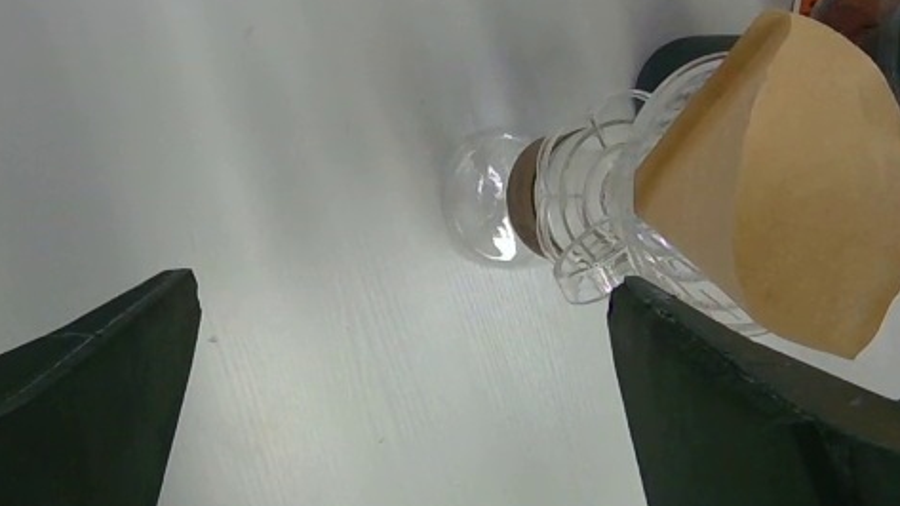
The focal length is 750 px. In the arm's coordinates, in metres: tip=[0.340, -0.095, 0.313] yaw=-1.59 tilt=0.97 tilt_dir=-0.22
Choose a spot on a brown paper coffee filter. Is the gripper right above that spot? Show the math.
Brown paper coffee filter: at (779, 181)
Going straight down, the gripper lands at: (263, 267)
Offset right in the image ≈ 0.139 m
Offset up in the image ≈ 0.031 m
Image right, in the arm's axes = (cos(yaw), sin(yaw)) = (cos(-1.59), sin(-1.59)) = (-0.019, -1.000)
Image up, in the arm's axes = (-sin(yaw), cos(yaw)) = (1.000, -0.019)
Move = offset right × image right + offset up × image up = 0.139 × (-0.019, -1.000) + 0.031 × (1.000, -0.019) = (0.028, -0.140) m
New position = tip + move = (0.340, -0.095) + (0.028, -0.140) = (0.368, -0.235) m
Length of the move = √(0.028² + (-0.140)²) = 0.143 m
Lined up (within 0.02 m)? 0.143 ≥ 0.02, so no
